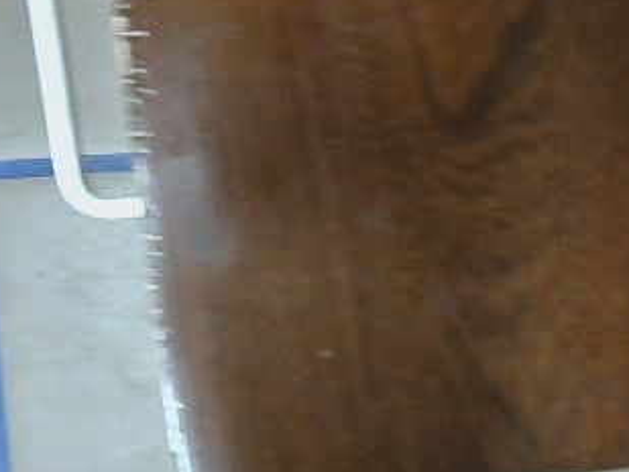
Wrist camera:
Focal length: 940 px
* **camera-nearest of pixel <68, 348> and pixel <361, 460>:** pixel <361, 460>
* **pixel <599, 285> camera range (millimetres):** 306
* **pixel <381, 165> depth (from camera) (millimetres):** 293
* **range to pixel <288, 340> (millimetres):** 301
